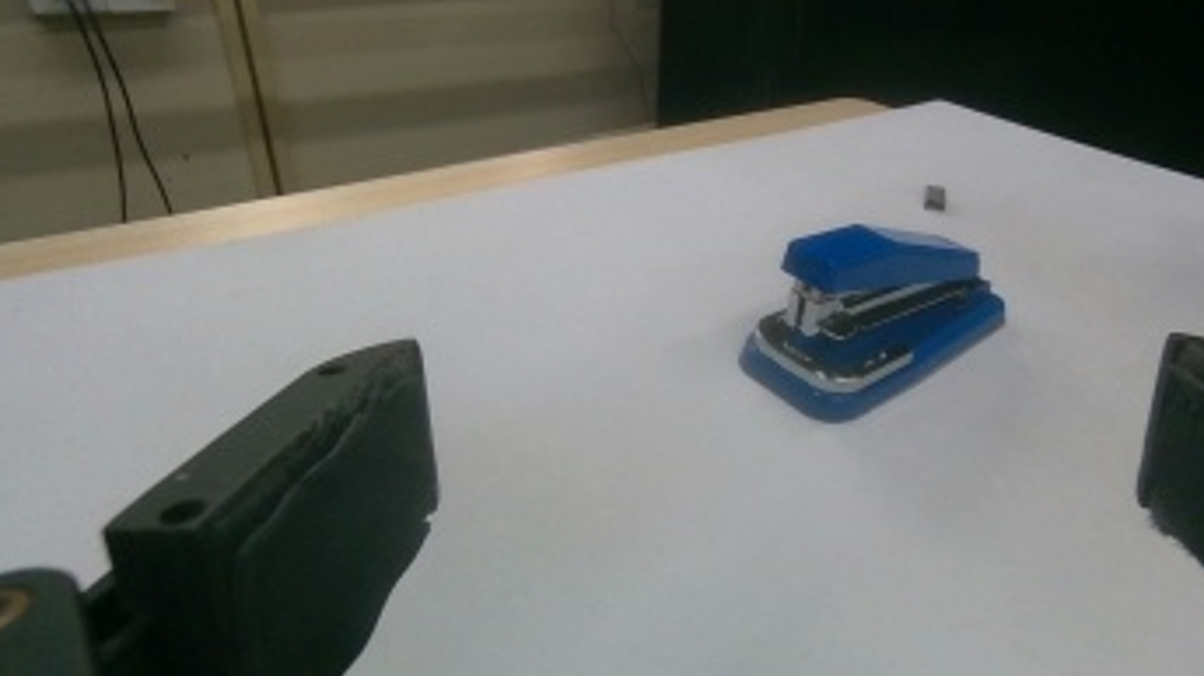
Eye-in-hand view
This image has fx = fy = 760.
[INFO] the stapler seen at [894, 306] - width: 2.8 inches
